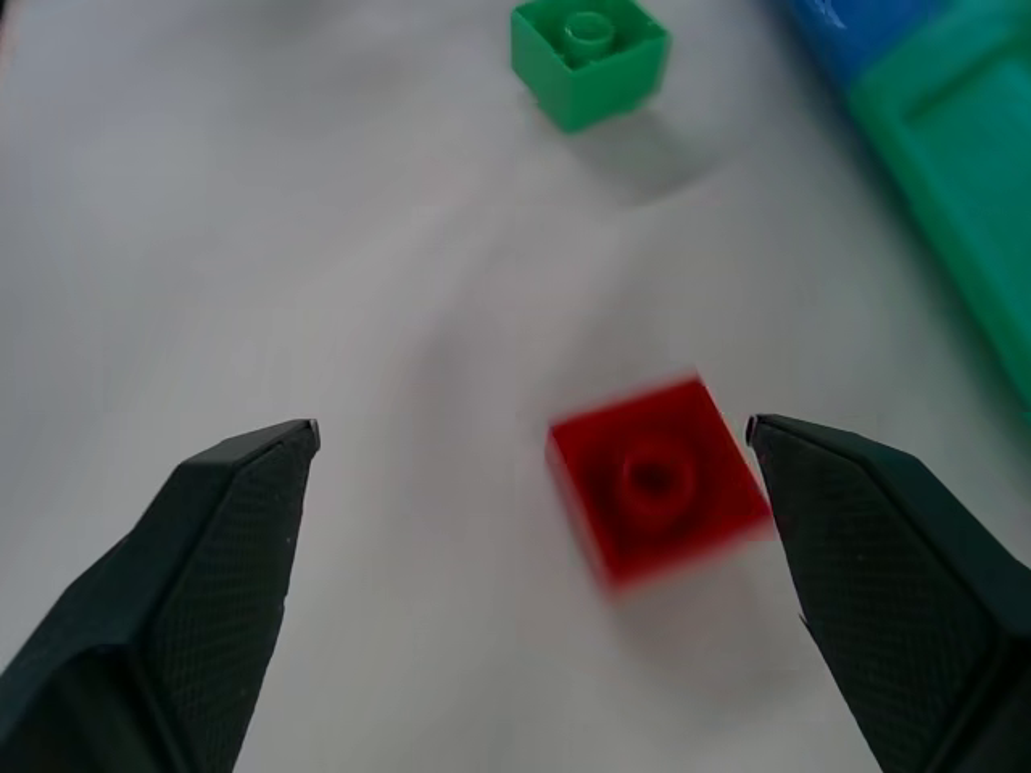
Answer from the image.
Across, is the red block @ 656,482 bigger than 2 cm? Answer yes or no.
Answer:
Yes.
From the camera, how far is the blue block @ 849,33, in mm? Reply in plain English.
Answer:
In this image, the depth of the blue block @ 849,33 is roughly 146 mm.
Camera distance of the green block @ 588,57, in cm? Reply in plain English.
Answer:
From the viewpoint of this photo, the green block @ 588,57 is 17.0 cm away.
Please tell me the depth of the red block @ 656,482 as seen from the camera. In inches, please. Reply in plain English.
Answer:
From where the picture was taken, the red block @ 656,482 is about 4.9 in away.
